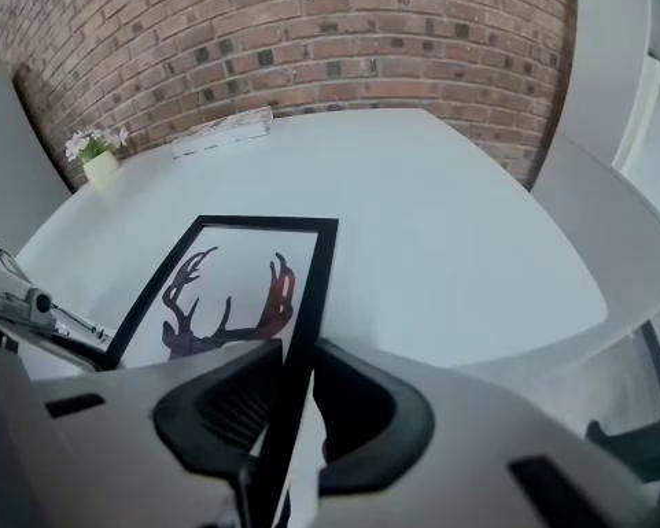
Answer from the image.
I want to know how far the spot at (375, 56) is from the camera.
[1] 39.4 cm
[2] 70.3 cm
1

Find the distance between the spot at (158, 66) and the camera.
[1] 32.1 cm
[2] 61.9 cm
1

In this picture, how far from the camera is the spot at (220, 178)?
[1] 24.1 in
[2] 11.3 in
2

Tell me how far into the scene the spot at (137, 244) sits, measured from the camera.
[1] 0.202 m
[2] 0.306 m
1

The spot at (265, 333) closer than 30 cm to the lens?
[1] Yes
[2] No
1

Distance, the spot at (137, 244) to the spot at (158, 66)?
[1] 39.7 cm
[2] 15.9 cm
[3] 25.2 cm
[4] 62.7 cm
4

